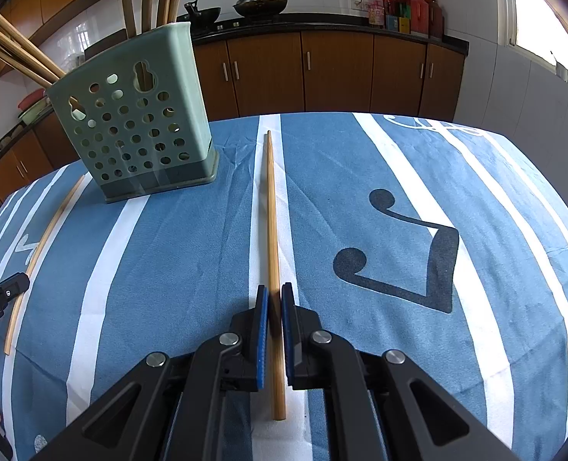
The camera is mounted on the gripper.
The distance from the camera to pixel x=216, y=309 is 0.13 metres.
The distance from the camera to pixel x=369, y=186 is 0.20 metres.
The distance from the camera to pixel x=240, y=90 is 1.14 metres.
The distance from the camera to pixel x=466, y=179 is 0.21 metres.
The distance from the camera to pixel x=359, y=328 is 0.12 metres.
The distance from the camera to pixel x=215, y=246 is 0.16 metres.
